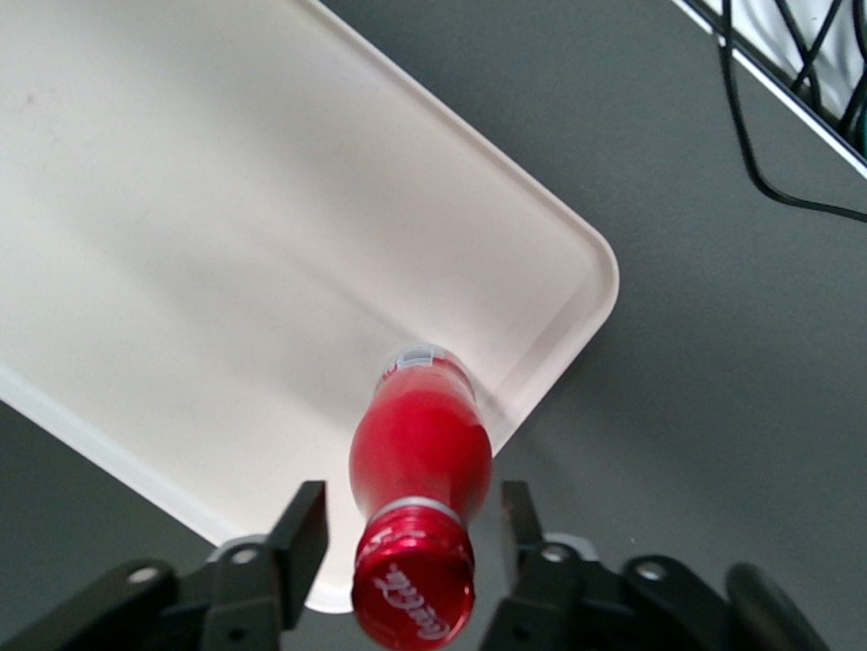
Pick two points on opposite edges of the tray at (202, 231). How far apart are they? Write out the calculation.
Real size ~ 26.7 cm
Opposite edges: (70, 445), (386, 58)
Size in the image = sqrt((386 - 70)**2 + (445 - 58)**2) = 500 px
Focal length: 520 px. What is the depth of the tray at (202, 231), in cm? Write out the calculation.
Depth = focal length * real size / size in the image = 520 * 26.7 / 500 = 27.8 cm
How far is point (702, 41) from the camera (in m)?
0.267
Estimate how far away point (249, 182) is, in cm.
26.9
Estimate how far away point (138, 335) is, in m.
0.277
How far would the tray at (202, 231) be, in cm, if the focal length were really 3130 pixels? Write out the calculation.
Depth = focal length * real size / size in the image = 3130 * 26.7 / 500 = 167.1 cm
